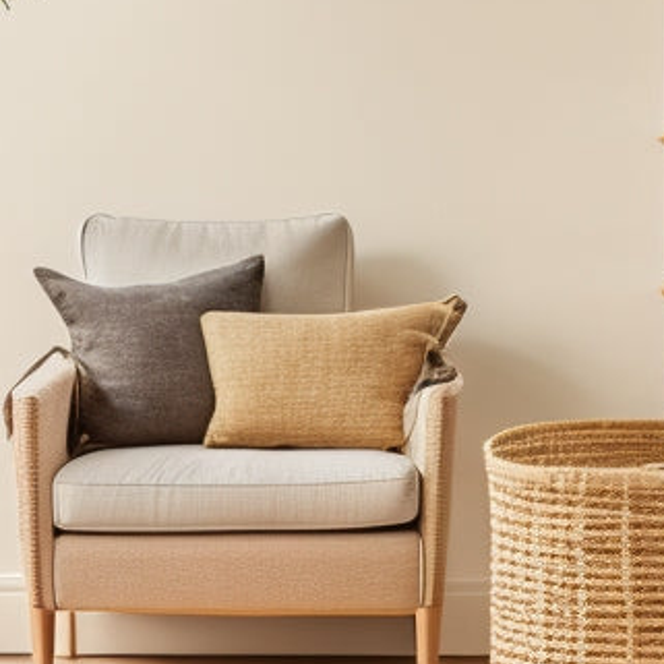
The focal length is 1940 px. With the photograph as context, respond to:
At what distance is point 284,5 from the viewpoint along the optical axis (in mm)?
4403

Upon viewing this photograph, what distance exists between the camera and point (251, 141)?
4.43 metres

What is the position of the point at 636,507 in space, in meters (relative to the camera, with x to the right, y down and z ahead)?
(0.47, 0.27, 3.00)

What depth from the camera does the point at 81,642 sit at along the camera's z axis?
4.49 meters

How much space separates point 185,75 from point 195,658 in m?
1.31

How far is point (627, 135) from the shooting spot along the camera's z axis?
4.34 m

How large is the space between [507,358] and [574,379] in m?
0.16

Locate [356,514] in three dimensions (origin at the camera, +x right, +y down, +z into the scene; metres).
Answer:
(0.05, 0.35, 3.77)

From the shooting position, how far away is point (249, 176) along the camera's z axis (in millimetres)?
4440

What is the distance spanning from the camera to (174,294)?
4137 millimetres

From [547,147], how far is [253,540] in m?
1.19

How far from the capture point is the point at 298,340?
4.05m

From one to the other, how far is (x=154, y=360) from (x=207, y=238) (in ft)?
1.11

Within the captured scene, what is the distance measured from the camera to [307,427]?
13.1 ft

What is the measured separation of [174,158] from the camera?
446 cm

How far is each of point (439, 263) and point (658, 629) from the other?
1.54m

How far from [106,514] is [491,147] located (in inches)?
48.9

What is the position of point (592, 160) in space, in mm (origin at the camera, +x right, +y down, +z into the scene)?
(591, -389, 4356)
